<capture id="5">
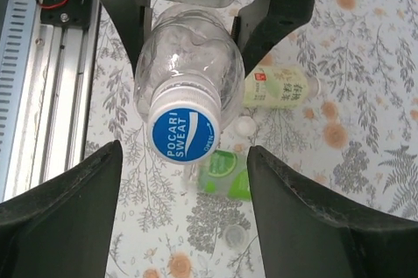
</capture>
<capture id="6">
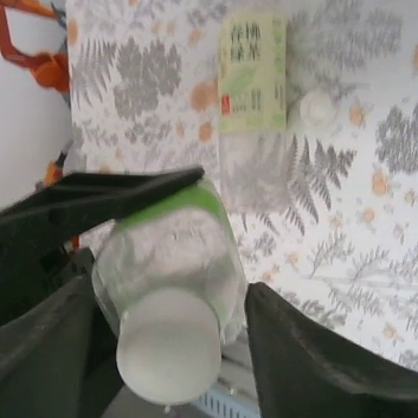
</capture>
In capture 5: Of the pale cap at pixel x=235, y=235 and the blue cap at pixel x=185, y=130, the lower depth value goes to the blue cap.
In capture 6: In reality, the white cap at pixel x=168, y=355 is 3.1 cm wide.
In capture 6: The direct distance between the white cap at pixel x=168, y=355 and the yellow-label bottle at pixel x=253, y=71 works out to 31.3 cm.
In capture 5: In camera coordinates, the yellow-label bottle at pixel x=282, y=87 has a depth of 48.8 cm.
